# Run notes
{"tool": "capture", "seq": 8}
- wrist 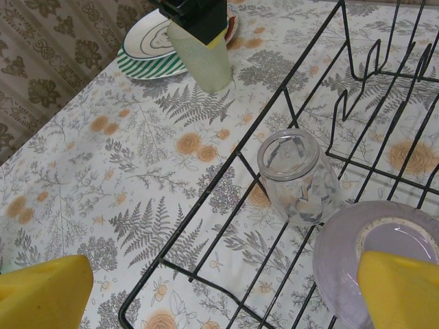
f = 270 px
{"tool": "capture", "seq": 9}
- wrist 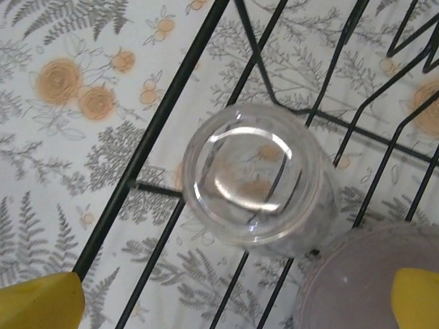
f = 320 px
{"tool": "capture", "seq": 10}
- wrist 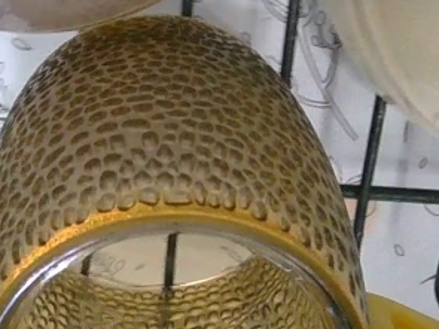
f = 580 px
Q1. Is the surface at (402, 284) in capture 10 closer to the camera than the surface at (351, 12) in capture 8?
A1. yes

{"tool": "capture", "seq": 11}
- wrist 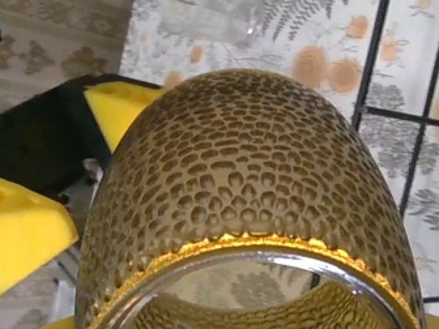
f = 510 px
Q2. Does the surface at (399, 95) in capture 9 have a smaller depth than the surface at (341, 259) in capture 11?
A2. no

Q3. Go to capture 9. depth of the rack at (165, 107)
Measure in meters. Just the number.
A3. 0.117

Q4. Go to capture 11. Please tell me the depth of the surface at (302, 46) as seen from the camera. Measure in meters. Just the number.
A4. 0.450

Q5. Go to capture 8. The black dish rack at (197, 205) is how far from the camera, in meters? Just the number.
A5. 0.220

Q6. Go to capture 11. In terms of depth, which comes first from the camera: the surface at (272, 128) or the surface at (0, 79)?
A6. surface at (272, 128)

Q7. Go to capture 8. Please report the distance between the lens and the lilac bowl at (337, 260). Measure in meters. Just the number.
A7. 0.199

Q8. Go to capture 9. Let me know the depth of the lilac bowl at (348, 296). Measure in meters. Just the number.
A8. 0.133

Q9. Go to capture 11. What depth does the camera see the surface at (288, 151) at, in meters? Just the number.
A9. 0.079

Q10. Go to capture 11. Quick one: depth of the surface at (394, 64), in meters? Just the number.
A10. 0.375

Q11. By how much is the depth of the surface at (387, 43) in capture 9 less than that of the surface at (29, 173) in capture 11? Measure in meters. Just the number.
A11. 0.034

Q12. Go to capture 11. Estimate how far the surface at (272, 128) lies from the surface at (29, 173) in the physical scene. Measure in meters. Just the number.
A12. 0.200

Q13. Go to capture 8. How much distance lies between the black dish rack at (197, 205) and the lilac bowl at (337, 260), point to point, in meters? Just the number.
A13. 0.115

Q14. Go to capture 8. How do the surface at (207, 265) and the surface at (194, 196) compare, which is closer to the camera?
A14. surface at (207, 265)

